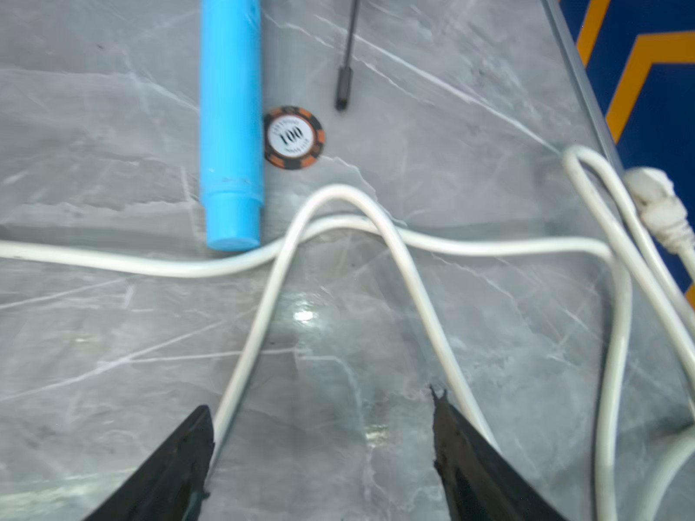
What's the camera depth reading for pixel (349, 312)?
I'd say 15.7 cm.
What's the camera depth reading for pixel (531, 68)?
I'd say 23.3 cm.
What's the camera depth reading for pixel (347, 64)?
I'd say 17.2 cm.
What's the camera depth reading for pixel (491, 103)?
I'd say 21.5 cm.
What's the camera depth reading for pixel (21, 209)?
I'd say 13.4 cm.
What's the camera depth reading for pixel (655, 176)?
I'd say 20.9 cm.
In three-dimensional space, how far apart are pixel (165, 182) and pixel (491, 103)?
Best guess: 22.2 cm.
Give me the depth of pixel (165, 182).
The depth is 15.3 cm.
